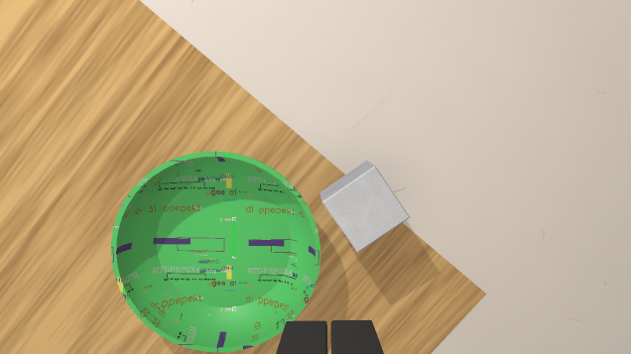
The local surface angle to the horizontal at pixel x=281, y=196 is 47 deg.
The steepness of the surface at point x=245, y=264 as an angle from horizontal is 0 deg.
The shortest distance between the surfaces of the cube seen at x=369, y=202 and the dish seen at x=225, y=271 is 0.3in.
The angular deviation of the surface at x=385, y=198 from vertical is 90 deg.
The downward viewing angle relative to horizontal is 83 deg.
